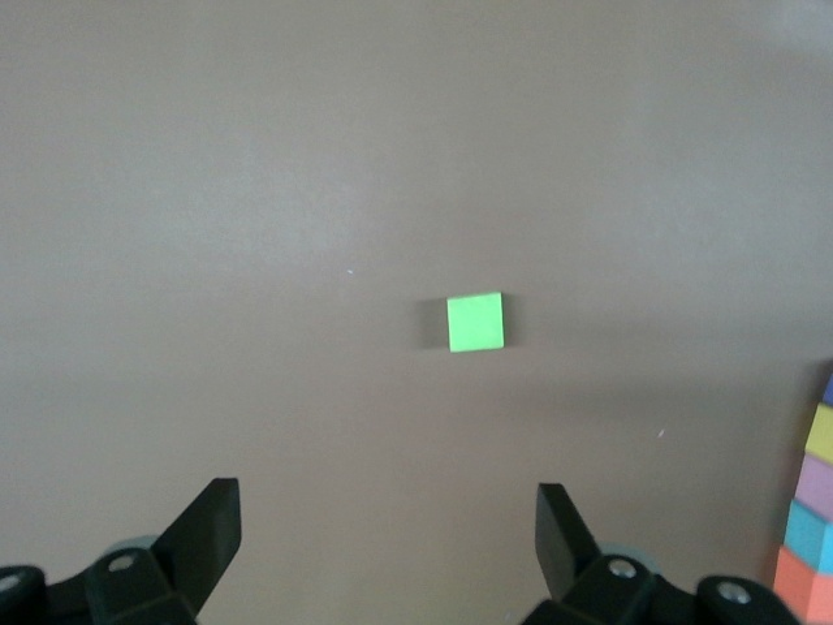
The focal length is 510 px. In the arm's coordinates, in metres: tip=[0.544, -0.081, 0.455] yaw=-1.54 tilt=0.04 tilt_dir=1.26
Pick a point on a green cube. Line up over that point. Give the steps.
Green cube: at (475, 315)
Where the gripper would land: (427, 340)
Offset right in the image ≈ 0.056 m
Offset up in the image ≈ 0.034 m
Image right, in the arm's axes = (cos(yaw), sin(yaw)) = (cos(-1.54), sin(-1.54)) = (0.031, -1.000)
Image up, in the arm's axes = (-sin(yaw), cos(yaw)) = (1.000, 0.031)
Move = offset right × image right + offset up × image up = 0.056 × (0.031, -1.000) + 0.034 × (1.000, 0.031) = (0.036, -0.055) m
New position = tip + move = (0.544, -0.081) + (0.036, -0.055) = (0.580, -0.136) m
Distance to move = √(0.036² + (-0.055)²) = 0.066 m
Lined up before moving (within 0.02 m)? 0.066 ≥ 0.02, so no
